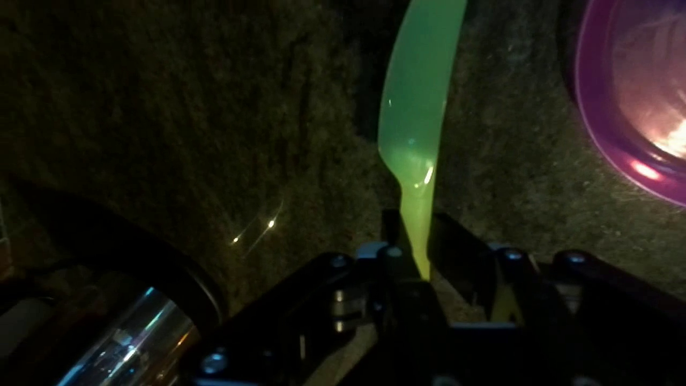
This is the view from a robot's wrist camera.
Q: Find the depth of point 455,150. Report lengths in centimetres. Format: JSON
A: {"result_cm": 26}
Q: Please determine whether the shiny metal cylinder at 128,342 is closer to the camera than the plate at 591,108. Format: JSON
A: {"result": false}
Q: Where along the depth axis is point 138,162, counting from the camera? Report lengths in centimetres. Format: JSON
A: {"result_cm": 39}
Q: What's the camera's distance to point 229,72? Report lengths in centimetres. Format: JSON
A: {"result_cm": 30}
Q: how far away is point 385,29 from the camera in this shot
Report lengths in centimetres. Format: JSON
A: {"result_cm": 24}
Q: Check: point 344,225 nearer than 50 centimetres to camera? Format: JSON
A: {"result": true}
